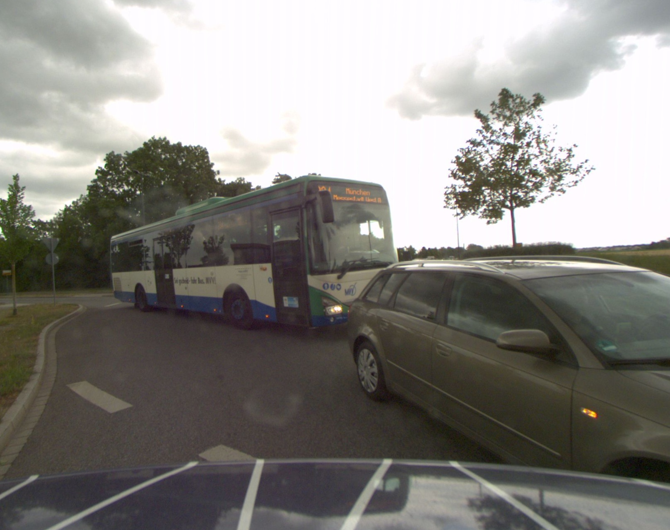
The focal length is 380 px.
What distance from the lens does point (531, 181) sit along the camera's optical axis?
64.3ft

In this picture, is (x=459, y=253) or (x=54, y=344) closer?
(x=54, y=344)

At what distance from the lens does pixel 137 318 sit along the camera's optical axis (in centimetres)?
1146

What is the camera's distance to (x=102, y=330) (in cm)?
937

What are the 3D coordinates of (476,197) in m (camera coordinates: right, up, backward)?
(5.91, 2.95, -18.16)

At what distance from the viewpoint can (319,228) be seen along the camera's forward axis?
5926 millimetres

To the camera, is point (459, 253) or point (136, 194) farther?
point (136, 194)

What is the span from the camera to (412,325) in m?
4.01

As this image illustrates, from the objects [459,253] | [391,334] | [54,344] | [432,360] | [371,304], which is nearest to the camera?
[432,360]

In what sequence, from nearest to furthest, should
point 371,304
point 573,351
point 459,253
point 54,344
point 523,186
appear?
point 573,351, point 371,304, point 54,344, point 523,186, point 459,253

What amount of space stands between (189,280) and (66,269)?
44.2 metres

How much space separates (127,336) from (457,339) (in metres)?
8.16

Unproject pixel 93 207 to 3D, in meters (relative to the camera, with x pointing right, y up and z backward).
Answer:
(-25.02, 5.93, -35.02)

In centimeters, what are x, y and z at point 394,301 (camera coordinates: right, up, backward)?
(54, -37, -395)

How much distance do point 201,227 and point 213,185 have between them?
33.9m

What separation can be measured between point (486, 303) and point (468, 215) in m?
18.1

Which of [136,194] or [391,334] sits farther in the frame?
[136,194]

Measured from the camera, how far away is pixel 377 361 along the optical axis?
375 centimetres

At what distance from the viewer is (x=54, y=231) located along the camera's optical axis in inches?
1863

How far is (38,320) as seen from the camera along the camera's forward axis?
11.0 meters

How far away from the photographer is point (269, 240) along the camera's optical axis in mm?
7024

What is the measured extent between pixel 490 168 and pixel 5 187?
67.6 feet

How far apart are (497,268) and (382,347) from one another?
41.0 ft
